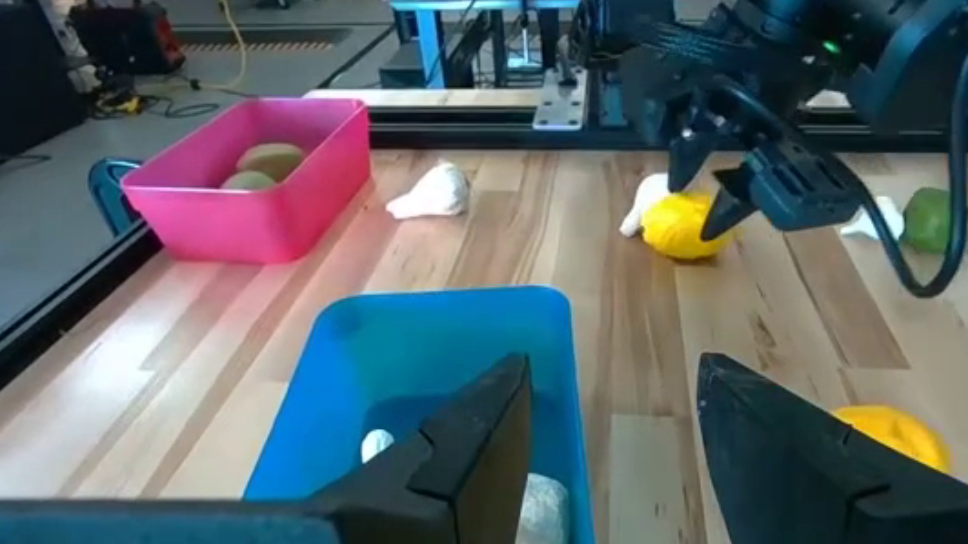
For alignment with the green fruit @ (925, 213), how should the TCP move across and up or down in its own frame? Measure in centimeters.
Move the gripper 24.9 centimeters to the right and 4.4 centimeters down.
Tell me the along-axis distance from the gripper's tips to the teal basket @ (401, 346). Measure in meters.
The teal basket @ (401, 346) is 0.190 meters ahead.
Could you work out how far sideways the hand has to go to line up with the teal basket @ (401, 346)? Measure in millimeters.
Just about 101 millimeters to the left.
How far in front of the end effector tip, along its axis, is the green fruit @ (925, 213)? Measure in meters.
Still 0.322 meters.
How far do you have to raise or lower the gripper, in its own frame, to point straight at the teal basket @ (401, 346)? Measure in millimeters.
The up/down move of the end effector in its own frame that lines it up with the teal basket @ (401, 346) is 86 millimeters down.
